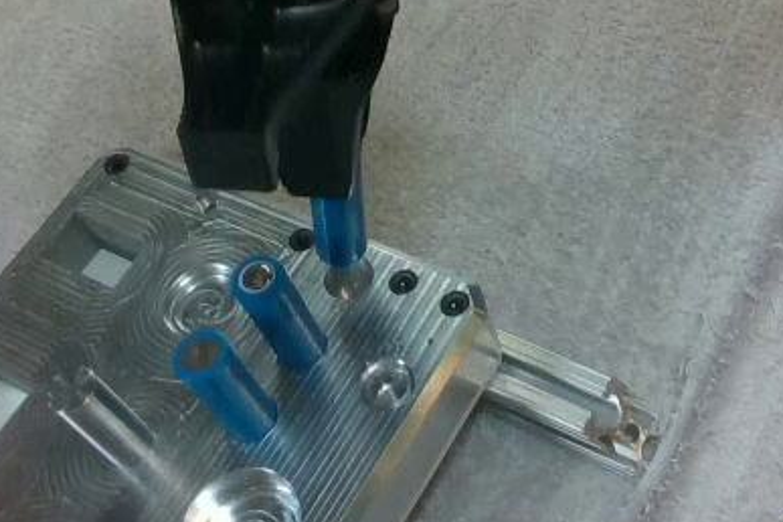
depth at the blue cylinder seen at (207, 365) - 380mm
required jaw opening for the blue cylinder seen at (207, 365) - 17mm
